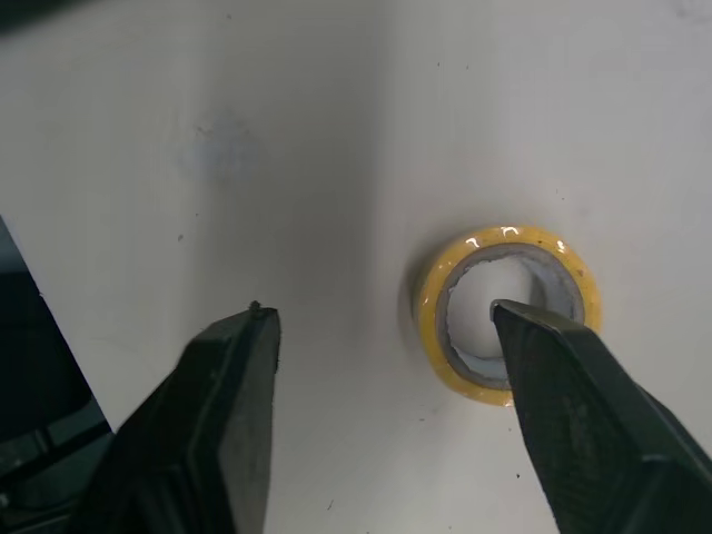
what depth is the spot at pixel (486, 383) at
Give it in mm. 111 mm
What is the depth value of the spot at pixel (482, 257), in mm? 111 mm
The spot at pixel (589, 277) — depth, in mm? 109 mm
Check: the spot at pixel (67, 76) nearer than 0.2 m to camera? yes
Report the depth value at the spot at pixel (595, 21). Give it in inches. 4.6 in
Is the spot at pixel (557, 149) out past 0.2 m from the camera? no
